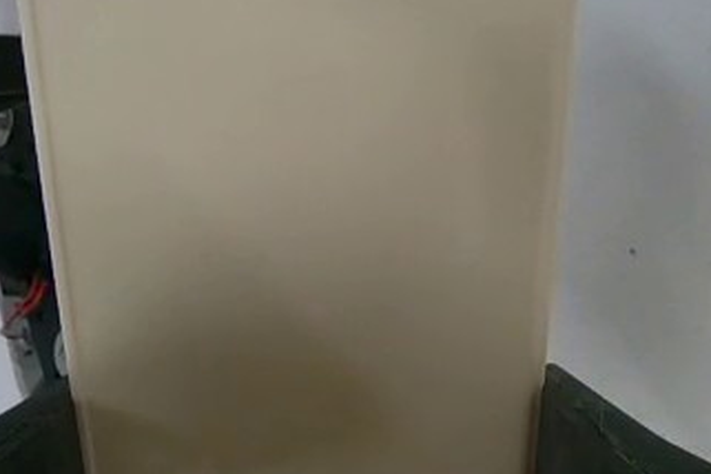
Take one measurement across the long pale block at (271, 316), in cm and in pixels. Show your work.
Real span ≈ 7.1 cm
Edge pixels: (65, 316), (545, 316)
Span in the image = 545 - 65 = 480 px
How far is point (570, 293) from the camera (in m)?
0.303
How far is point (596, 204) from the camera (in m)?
0.298
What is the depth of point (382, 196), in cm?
12.2
